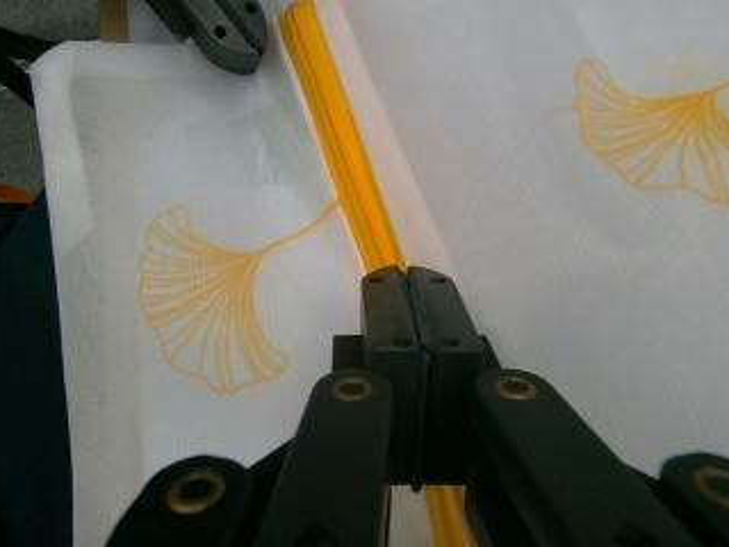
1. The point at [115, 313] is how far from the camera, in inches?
roughly 5.1in
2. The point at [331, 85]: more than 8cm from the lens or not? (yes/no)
yes
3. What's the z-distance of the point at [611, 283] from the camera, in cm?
roughly 11.3cm
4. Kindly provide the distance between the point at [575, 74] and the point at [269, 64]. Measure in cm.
roughly 8.9cm
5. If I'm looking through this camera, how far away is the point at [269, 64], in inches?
roughly 6.1in
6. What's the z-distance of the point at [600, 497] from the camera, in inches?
roughly 2.0in
